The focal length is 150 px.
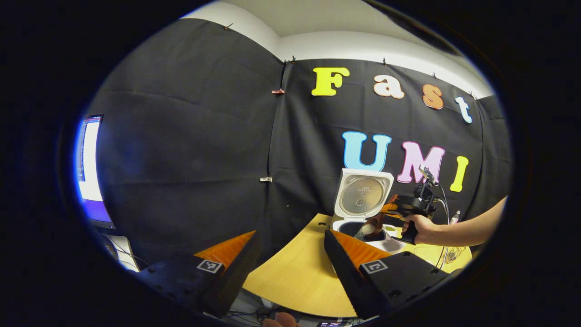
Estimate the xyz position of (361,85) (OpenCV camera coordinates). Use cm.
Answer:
(53.9, -69.0, 83.9)

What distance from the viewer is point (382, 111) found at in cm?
80.6

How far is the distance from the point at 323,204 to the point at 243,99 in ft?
3.282

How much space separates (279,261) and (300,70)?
1.496 metres

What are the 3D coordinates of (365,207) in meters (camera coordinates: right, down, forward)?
(0.353, 0.221, 0.598)

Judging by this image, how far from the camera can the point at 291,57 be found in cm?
102.7

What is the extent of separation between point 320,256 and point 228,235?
1.981 feet

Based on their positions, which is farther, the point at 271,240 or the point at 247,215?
the point at 271,240

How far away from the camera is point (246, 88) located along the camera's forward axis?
77.7 centimetres

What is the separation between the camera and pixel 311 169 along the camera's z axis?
1.048 m

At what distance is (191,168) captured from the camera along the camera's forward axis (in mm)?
568

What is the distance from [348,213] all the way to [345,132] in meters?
0.619

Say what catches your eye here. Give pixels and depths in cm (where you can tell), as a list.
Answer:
- wooden table (295, 272): 40.7 cm
- wooden spoon (370, 229)
- lit monitor (91, 168)
- white rice cooker (363, 200): 59.0 cm

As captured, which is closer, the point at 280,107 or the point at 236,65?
the point at 236,65

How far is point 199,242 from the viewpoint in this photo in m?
0.585

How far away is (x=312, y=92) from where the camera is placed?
0.990 meters

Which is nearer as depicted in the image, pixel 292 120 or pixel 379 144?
pixel 379 144

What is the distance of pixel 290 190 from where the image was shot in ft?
3.671
